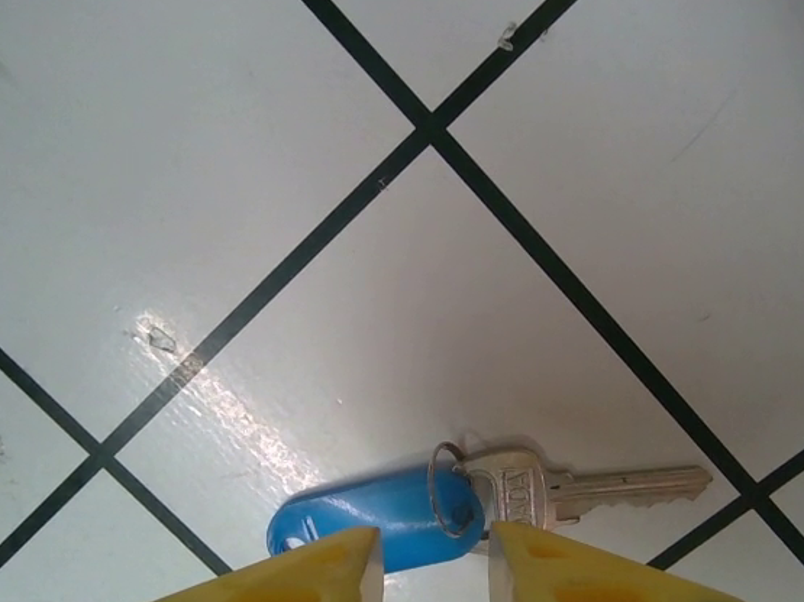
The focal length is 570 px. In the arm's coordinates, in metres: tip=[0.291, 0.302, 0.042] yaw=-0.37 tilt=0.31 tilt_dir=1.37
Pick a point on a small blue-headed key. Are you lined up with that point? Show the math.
Small blue-headed key: pixel (391, 502)
Going straight down, the gripper lands at: (440, 491)
Gap right in the picture: about -0.010 m
Gap up in the picture: about -0.003 m
Picture right, in the arm's axes = (cos(yaw), sin(yaw)) = (cos(-0.37), sin(-0.37)) = (0.932, -0.362)
Picture up, in the arm's axes = (-sin(yaw), cos(yaw)) = (0.362, 0.932)
Move = gap right * picture right + gap up * picture up = -0.010 * (0.932, -0.362) + (-0.003) * (0.362, 0.932) = (-0.010, 0.001) m
New position = tip + move = (0.291, 0.302) + (-0.010, 0.001) = (0.281, 0.303) m
Length of the move = sqrt((-0.010)^2 + 0.001^2) = 0.010 m
Lined up (within 0.02 m)? 0.010 < 0.02, so yes
